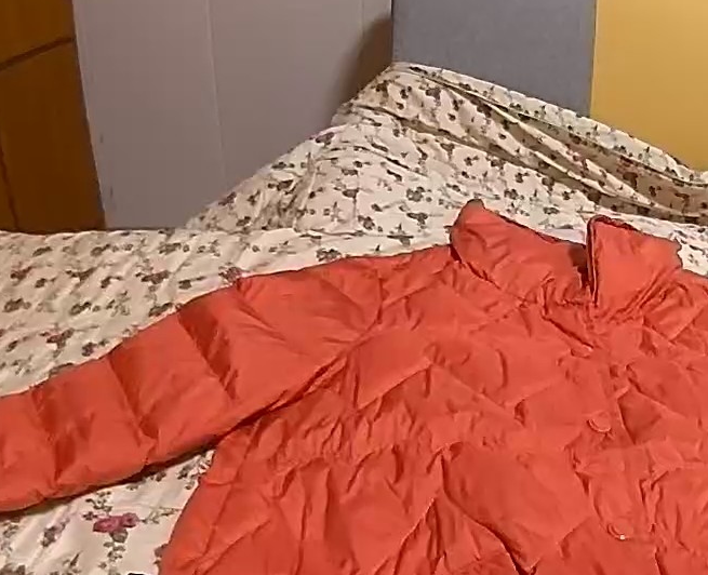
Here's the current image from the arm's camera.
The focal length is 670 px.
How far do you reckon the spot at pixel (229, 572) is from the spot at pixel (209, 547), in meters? 0.023 meters
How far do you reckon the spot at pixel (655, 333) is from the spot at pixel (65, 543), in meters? 0.498 meters
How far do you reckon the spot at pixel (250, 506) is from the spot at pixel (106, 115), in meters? 1.715 meters
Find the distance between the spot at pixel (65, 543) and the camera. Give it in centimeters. 39.4 centimeters
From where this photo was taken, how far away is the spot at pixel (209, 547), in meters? 0.351 meters
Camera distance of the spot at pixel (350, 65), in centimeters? 160.3 centimeters
